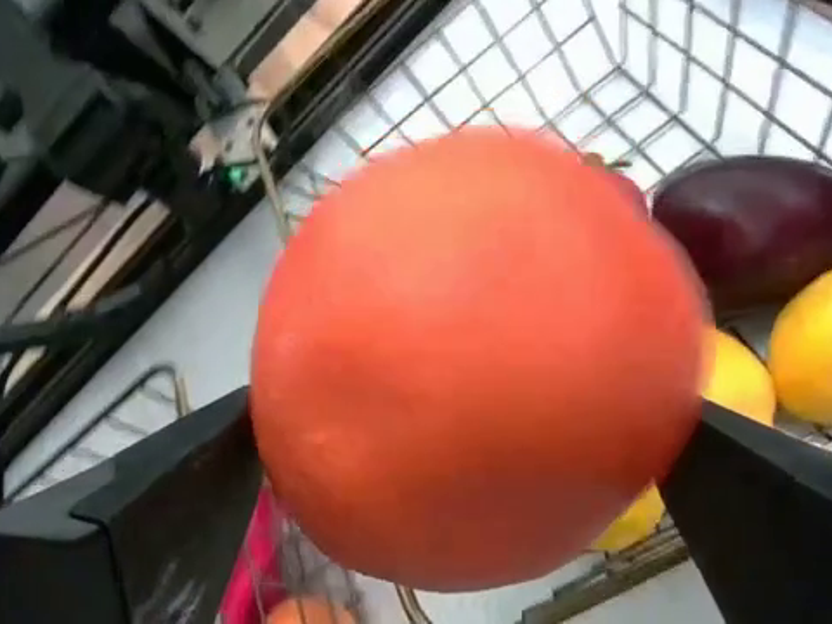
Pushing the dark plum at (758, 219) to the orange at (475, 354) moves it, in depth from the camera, closer
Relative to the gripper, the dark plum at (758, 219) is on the right.
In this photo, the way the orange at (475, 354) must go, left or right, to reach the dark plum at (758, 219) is right.
